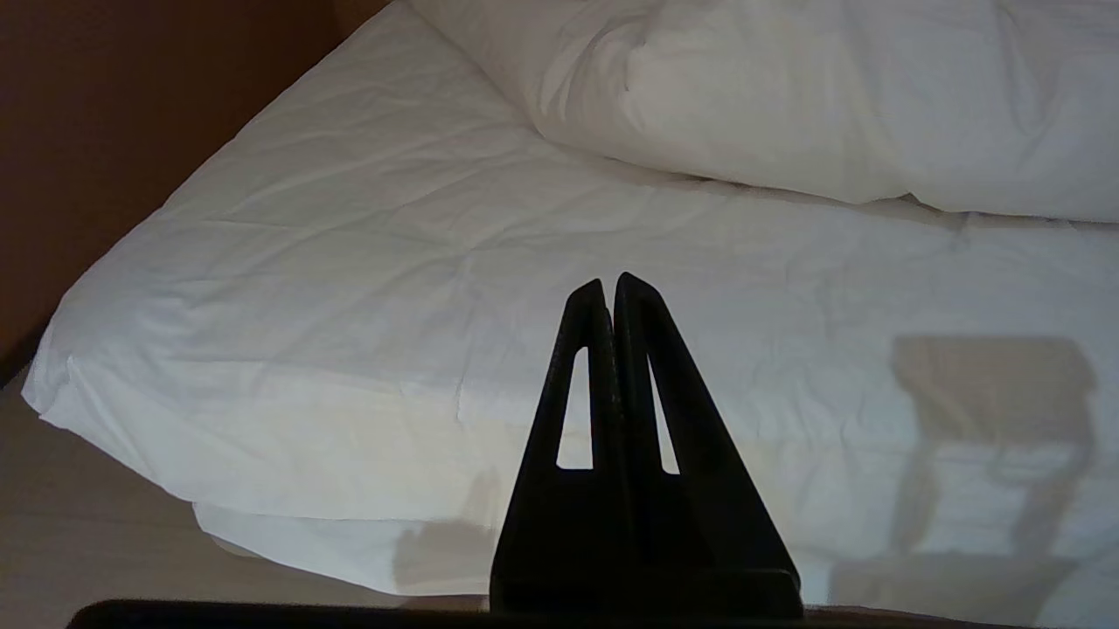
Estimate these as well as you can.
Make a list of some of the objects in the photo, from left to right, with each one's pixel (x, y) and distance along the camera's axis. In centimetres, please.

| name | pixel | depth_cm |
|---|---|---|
| white bed | [332, 342] | 47.0 |
| white duvet | [995, 107] | 44.3 |

